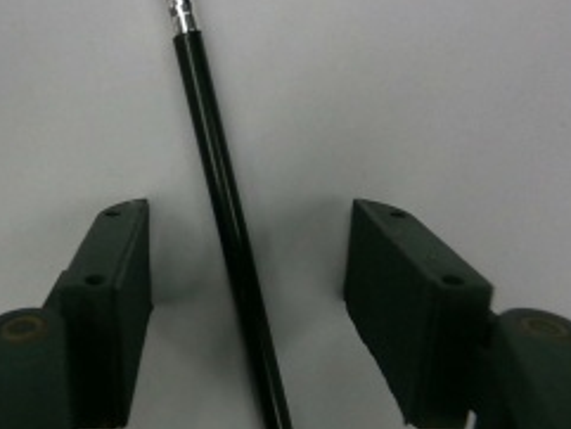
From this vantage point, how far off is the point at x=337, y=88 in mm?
Looks like 106 mm.
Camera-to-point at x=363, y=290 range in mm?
Close to 90 mm.
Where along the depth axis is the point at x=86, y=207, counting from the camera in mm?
Depth: 102 mm.
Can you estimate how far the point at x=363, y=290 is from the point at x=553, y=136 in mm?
Straight line: 56 mm.
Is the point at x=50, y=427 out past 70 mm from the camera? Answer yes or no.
no
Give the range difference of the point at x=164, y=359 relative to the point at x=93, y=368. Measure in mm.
46 mm more distance.
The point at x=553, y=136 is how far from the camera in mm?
Maybe 114 mm.
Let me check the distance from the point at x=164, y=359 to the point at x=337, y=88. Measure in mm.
They're about 67 mm apart.
